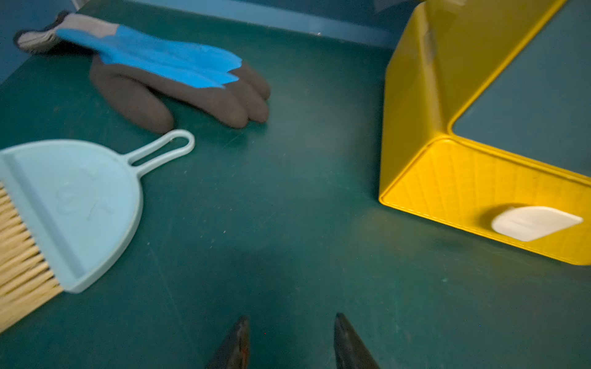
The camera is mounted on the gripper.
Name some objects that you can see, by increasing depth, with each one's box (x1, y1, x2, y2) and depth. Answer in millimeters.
- yellow plastic box: [379, 0, 591, 265]; 145 mm
- blue and gray glove: [14, 12, 270, 133]; 182 mm

